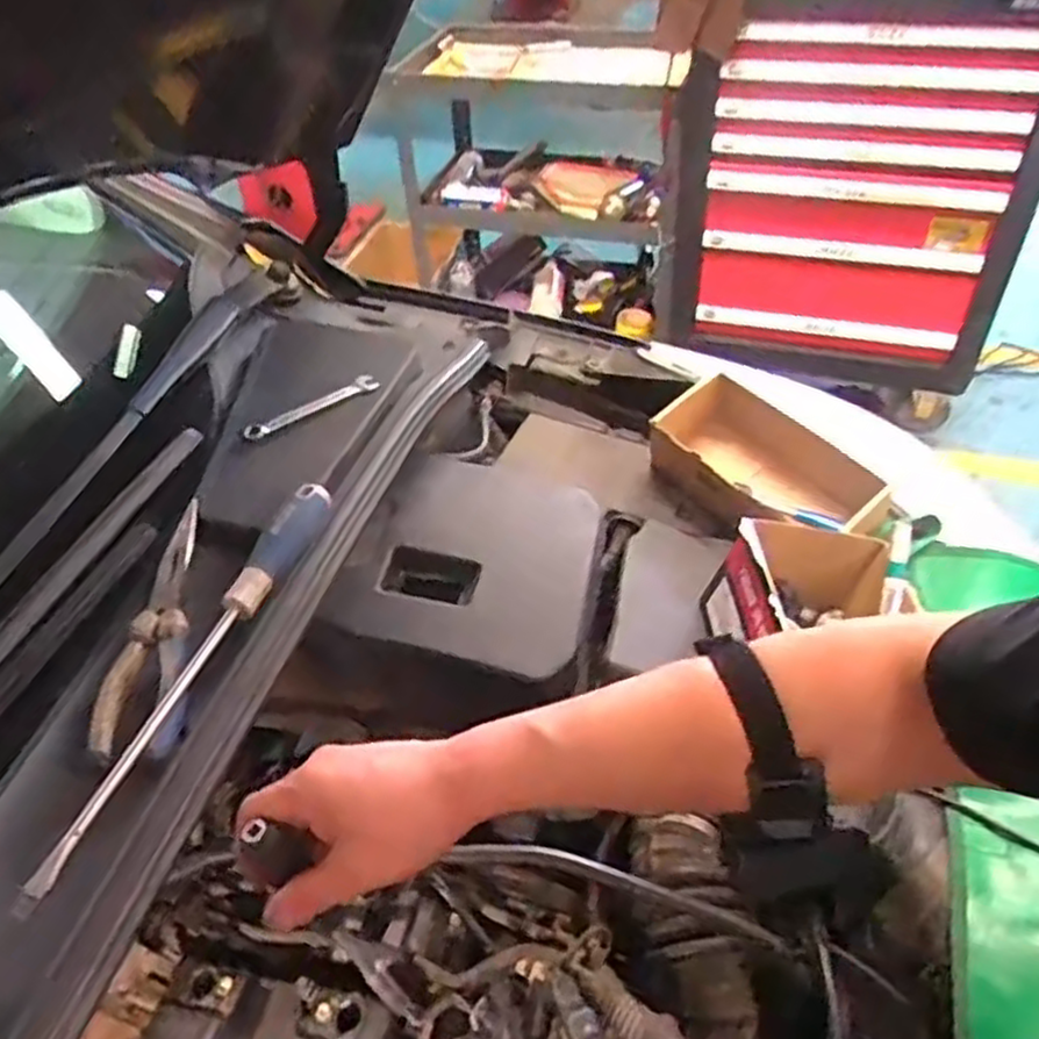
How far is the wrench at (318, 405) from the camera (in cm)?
71.4
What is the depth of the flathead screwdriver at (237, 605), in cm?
51.6
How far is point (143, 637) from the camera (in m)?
0.535
